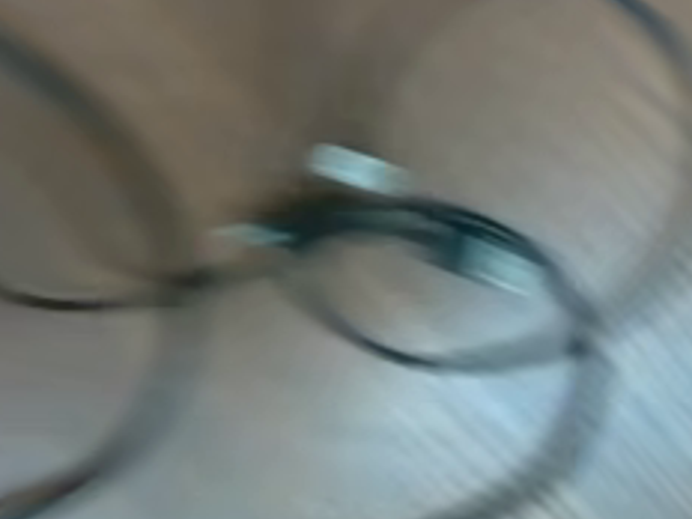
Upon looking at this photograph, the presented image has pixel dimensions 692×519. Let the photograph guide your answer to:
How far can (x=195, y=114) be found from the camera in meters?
0.33

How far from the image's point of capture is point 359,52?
329 millimetres

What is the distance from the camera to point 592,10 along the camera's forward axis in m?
0.33

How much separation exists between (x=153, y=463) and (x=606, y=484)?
0.15 m

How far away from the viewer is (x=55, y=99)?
33.2 cm

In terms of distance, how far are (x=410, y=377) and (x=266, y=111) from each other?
9.7cm

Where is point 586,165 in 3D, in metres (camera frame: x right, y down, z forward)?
(0.082, -0.033, 0.329)

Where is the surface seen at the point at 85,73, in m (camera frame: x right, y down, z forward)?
(-0.076, -0.056, 0.331)

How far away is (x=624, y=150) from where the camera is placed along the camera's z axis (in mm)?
328

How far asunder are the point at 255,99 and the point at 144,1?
0.04 meters

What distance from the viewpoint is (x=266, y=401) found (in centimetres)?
33.5

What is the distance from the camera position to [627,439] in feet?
1.09

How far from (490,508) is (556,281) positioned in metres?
0.08

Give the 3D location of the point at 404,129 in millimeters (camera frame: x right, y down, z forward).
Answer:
(20, -42, 329)

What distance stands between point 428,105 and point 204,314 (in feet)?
0.33

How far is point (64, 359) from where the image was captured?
336 millimetres

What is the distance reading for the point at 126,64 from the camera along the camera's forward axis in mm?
331

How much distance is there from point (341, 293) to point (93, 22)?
11.0 cm
